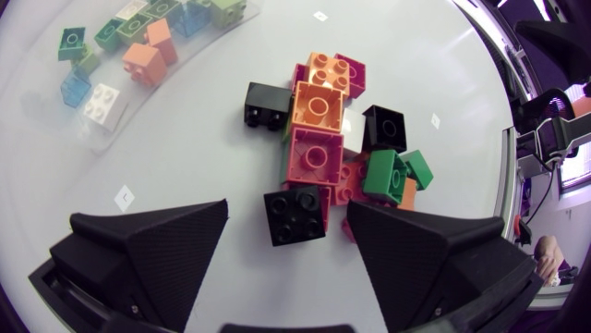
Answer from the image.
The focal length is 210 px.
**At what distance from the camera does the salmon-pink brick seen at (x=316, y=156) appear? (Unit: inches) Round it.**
I'd estimate 5 inches.

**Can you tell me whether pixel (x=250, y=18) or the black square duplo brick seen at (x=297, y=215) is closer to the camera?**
Closer: the black square duplo brick seen at (x=297, y=215)

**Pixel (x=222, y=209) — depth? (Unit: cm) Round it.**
Approximately 10 centimeters.

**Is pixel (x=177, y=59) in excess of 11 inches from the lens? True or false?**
false

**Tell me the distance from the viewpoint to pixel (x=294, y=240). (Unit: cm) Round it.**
It's about 11 centimeters away.

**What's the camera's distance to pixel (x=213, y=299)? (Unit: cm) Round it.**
It's 13 centimeters away.

